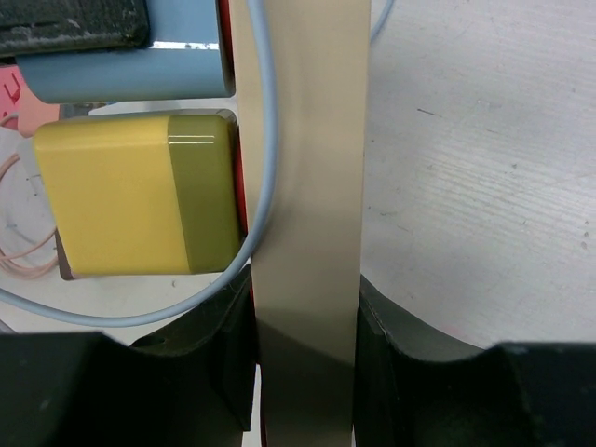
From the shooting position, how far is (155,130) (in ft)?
0.263

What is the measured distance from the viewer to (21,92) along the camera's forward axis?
0.270 m

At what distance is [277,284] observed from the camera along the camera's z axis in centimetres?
9.5

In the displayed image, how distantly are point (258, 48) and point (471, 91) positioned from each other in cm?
15.2

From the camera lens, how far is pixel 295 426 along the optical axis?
0.116 m

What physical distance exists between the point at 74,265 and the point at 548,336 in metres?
0.196

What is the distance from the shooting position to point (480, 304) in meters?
0.182

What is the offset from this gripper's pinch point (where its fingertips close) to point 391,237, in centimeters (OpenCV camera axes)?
(4.8, -1.3, 5.0)

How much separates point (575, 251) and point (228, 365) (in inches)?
6.62

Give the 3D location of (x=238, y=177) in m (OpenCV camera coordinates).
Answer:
(-0.016, -0.012, 0.086)

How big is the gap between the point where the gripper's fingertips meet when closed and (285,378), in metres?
0.049

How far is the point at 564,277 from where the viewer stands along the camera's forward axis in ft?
0.557

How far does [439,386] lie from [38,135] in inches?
3.73

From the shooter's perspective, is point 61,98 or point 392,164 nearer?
point 61,98

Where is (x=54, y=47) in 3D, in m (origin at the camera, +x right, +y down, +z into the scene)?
(-0.050, -0.036, 0.072)

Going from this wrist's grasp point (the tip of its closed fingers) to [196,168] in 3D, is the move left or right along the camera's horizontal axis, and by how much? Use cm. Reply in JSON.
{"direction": "left", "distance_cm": 2.3}

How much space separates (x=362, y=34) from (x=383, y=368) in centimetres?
6.6

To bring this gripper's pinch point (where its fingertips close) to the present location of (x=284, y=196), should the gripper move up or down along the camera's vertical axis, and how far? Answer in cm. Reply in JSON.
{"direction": "up", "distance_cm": 2.5}

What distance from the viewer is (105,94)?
79mm

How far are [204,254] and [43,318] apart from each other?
293 mm

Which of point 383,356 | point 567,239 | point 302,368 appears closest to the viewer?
point 383,356

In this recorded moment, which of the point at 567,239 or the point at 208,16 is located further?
the point at 567,239

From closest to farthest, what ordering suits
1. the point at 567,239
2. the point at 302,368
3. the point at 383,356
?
the point at 383,356, the point at 302,368, the point at 567,239

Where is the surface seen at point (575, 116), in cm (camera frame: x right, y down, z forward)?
(12.6, -5.3, 16.9)

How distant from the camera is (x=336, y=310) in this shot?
99mm

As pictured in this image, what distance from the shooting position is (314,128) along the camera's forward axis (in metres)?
0.079
